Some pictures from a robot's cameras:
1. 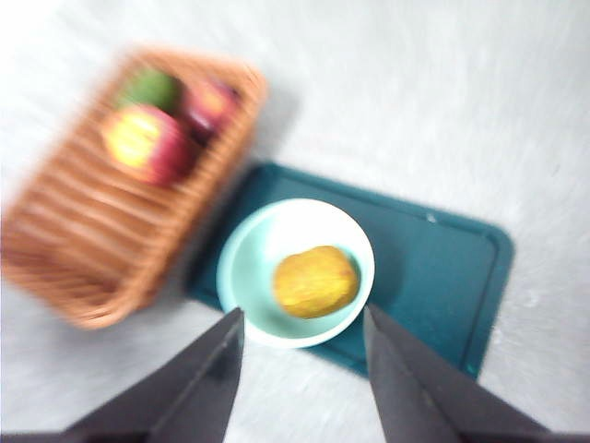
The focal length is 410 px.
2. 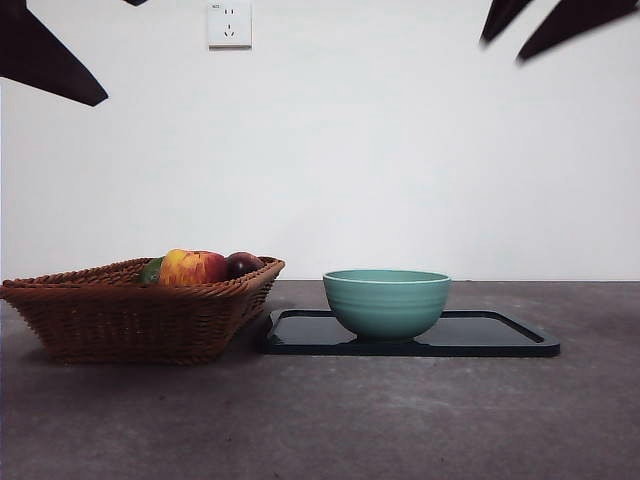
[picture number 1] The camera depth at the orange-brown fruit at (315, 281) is 0.329 m.
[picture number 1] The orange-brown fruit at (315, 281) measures 0.070 m across.
